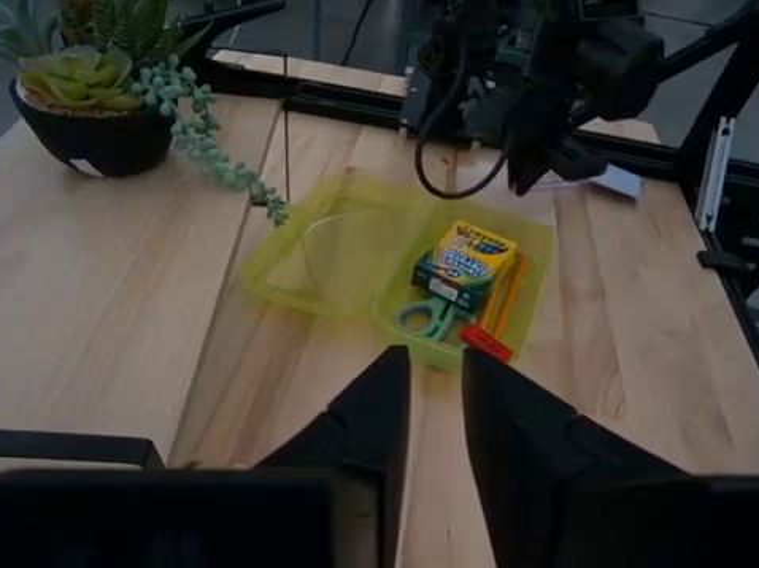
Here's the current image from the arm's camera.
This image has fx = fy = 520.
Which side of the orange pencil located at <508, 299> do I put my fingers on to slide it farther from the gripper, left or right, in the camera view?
Left
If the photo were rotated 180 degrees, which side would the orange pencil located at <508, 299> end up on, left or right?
Left
